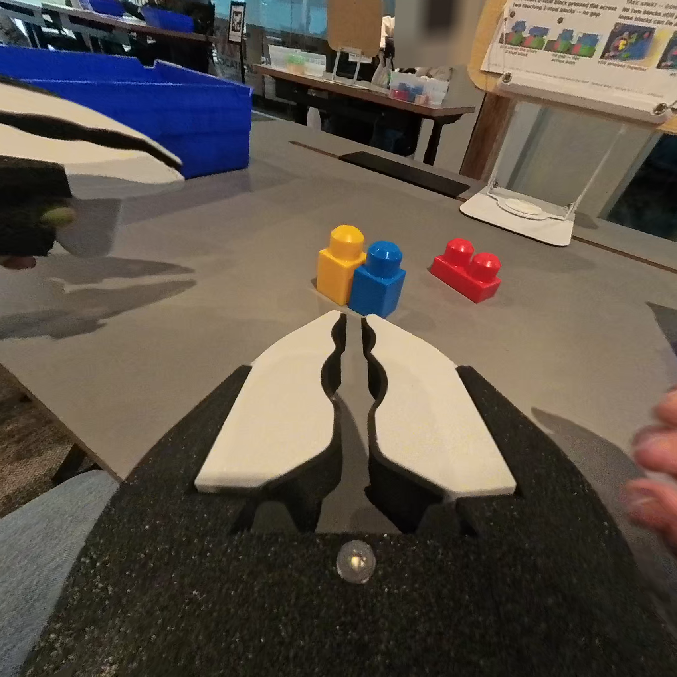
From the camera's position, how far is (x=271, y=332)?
0.775 ft

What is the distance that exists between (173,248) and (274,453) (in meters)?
0.29

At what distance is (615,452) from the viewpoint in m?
0.19

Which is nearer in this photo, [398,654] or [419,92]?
[398,654]

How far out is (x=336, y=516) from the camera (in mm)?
148

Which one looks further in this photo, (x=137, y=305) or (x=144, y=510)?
(x=137, y=305)

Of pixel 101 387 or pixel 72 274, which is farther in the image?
pixel 72 274

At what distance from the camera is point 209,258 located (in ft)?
0.99

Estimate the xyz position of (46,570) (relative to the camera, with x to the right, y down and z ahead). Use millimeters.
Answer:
(-206, 165, 241)

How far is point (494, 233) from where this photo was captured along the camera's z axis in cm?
44.9

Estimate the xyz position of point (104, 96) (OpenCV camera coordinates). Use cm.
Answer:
(-22.6, -23.7, 32.9)

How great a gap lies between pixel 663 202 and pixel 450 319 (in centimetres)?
461.1

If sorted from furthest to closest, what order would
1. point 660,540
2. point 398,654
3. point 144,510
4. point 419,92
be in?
point 419,92, point 660,540, point 144,510, point 398,654

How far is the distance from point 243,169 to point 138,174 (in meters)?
0.38

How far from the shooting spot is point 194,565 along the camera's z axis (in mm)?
49

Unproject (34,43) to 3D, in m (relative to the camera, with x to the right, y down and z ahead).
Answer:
(-3.239, -3.167, 3.675)

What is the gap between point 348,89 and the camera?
176.9 centimetres

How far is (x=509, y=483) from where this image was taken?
0.06 meters

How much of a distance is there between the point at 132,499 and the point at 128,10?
4578 mm

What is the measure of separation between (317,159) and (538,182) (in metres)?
3.72

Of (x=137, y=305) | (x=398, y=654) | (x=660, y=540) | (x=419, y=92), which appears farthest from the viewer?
(x=419, y=92)

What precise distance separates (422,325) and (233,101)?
0.41 m

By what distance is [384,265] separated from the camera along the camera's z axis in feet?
0.78
